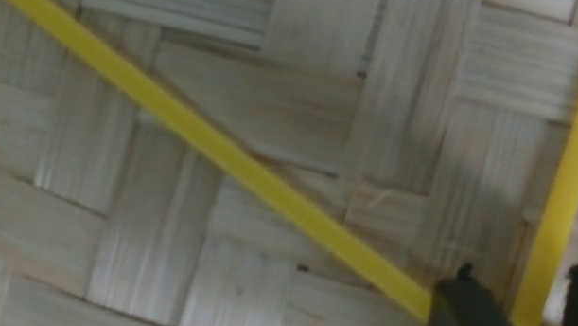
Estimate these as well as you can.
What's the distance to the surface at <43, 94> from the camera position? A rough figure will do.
153 mm
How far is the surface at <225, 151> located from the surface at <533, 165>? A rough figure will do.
51 mm
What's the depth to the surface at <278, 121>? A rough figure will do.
152 mm
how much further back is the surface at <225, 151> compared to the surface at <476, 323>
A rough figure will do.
44 mm
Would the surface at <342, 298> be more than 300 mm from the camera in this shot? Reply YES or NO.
NO
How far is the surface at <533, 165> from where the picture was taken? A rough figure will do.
150 mm
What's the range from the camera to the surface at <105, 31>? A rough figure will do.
151 mm
